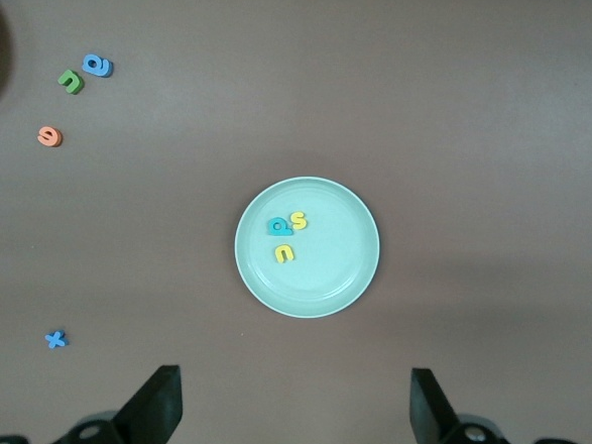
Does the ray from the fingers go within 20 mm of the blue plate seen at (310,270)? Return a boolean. false
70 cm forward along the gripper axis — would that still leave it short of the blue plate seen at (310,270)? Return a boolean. false
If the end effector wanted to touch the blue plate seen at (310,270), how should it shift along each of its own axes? 7 mm to the left, 39 mm down, 397 mm forward
